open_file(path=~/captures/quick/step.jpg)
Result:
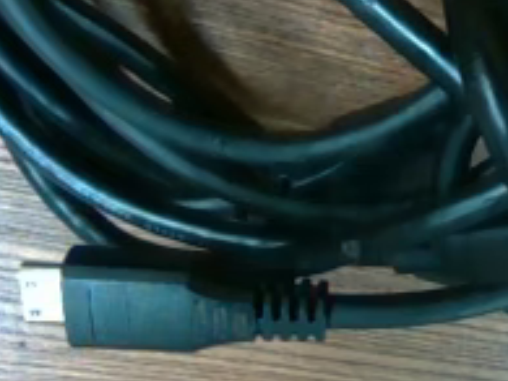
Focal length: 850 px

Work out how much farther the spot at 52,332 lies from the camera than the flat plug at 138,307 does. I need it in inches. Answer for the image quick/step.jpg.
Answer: 2.0 in.
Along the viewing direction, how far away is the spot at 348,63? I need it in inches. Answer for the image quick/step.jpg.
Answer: 6.3 in.
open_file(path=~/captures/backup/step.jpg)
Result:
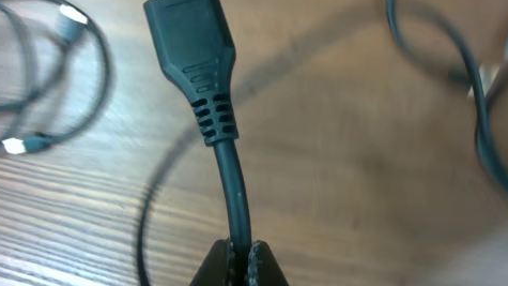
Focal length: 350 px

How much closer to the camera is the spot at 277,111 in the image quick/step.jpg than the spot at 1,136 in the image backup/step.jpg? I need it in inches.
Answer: 5.4 in.
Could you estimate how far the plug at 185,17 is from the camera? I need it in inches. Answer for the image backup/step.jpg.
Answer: 3.7 in.
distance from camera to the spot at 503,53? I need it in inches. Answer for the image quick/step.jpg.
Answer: 4.0 in.
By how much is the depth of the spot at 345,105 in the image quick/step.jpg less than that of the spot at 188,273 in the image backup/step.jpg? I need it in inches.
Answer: 4.9 in.
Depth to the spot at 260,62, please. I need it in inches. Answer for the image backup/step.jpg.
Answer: 11.7 in.
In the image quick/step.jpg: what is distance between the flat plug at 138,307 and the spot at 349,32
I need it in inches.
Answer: 2.5 in.
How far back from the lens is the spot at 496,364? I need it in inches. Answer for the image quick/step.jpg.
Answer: 7.1 in.
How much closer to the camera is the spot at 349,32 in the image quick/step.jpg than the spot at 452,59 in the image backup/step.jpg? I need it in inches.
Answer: 5.2 in.
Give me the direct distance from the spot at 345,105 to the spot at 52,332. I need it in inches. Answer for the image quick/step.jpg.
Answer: 2.9 in.
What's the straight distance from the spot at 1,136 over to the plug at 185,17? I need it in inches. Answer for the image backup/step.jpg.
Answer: 11.6 in.
